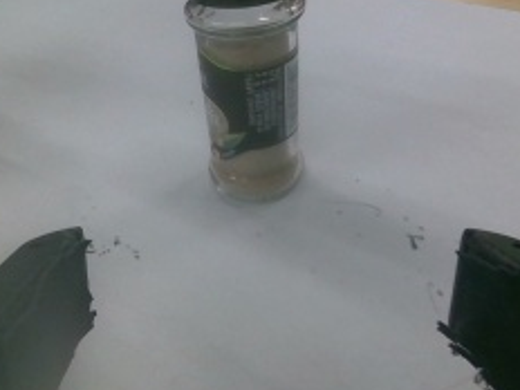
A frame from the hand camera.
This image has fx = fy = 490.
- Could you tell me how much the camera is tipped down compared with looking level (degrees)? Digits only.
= 41
